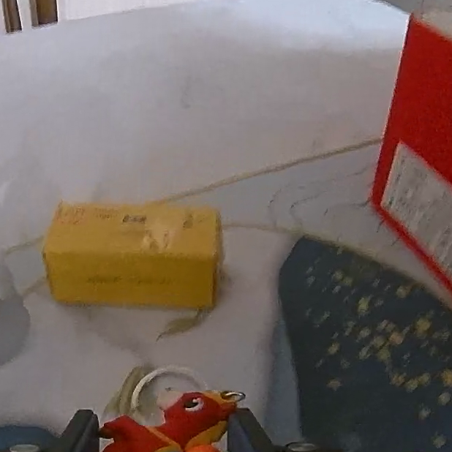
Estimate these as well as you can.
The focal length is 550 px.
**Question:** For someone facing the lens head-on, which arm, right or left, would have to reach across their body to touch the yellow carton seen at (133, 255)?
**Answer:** Left

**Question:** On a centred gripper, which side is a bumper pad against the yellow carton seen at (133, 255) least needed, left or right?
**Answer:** Right

